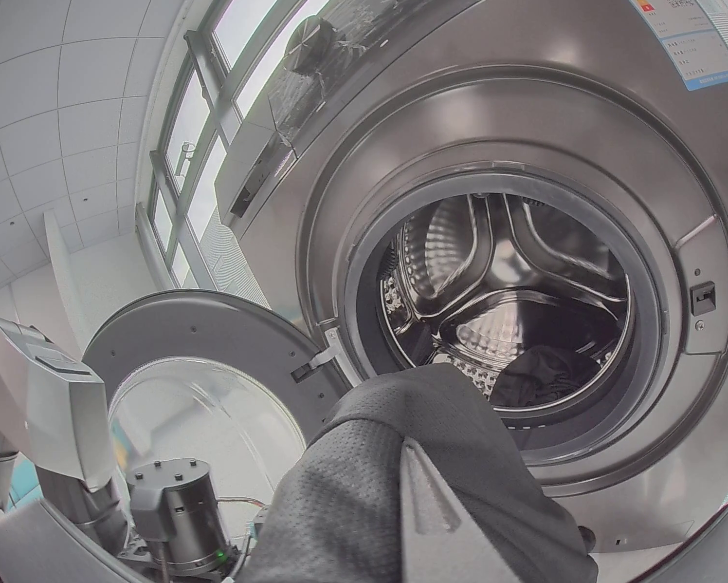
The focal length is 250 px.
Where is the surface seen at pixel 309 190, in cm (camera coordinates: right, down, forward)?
(-5.7, -10.5, 25.4)

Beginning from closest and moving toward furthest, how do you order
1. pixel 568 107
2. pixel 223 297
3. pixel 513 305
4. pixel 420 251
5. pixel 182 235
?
pixel 568 107 → pixel 223 297 → pixel 513 305 → pixel 420 251 → pixel 182 235

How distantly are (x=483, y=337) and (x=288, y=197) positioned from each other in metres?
0.471

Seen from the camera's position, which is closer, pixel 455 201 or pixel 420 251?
pixel 455 201

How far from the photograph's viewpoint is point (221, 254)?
212.7cm

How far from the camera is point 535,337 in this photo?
44.2cm

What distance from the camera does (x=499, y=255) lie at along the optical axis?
423 millimetres

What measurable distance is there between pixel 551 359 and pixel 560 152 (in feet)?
1.009

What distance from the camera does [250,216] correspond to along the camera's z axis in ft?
1.092

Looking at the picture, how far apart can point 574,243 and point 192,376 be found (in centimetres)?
61.2

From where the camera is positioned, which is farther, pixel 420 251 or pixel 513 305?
pixel 420 251

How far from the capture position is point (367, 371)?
0.319m

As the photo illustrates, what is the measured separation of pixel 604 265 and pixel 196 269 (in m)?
3.040

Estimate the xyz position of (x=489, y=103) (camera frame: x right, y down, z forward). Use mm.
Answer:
(84, -131, 138)

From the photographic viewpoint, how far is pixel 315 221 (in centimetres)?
27.7

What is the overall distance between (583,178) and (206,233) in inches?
104.48

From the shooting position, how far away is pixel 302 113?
0.702 feet

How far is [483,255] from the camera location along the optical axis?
0.440m

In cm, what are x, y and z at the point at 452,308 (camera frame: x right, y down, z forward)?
(19.1, 3.5, 52.7)

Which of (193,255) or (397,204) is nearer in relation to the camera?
(397,204)

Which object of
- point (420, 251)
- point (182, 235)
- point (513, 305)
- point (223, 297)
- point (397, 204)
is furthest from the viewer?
point (182, 235)

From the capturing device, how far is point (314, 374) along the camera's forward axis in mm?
312

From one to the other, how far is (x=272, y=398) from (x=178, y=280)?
12.279 feet
